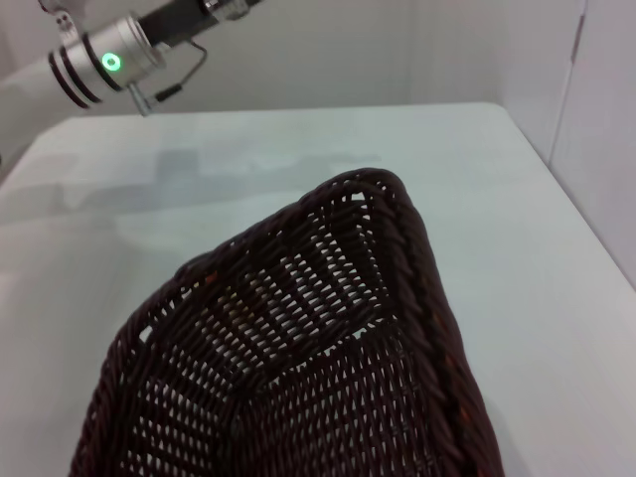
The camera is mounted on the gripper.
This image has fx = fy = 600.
Question: Estimate how far from the lens the point at <505, 327> is. Answer in m. Reply in plain English.
Answer: From the viewpoint of this photo, the point at <505, 327> is 0.492 metres away.

Question: If I'm looking through this camera, how far away is the point at <604, 428>? Answer in m. Reply in plain English.
Answer: The point at <604, 428> sits 0.415 metres from the camera.

Question: How far back from the lens is the point at <527, 361>? Answer in m. Reply in plain English.
Answer: From where the picture was taken, the point at <527, 361> is about 0.462 metres away.

Question: What's the straight distance from the point at <238, 220> over to the point at <604, 428>? Answer in m. Reply in plain English.
Answer: The estimated distance from the point at <604, 428> to the point at <238, 220> is 0.383 metres.

Question: If you measured straight from the point at <459, 303> to the point at <113, 313> with a ruler, what would you get? Answer in m. Reply in plain English.
Answer: Between the point at <459, 303> and the point at <113, 313>, the distance is 0.297 metres.

Question: Is the camera more than 0.58 metres away from the point at <500, 421>? (Y/N)
Answer: N

